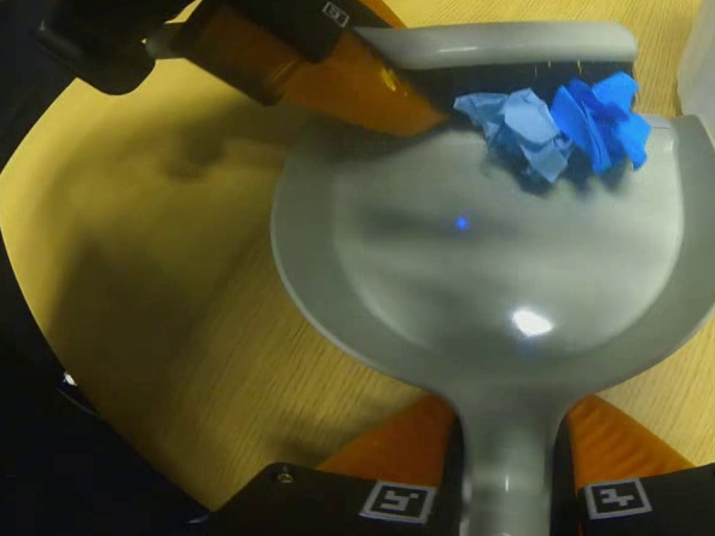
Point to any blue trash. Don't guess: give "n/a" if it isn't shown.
(557, 126)

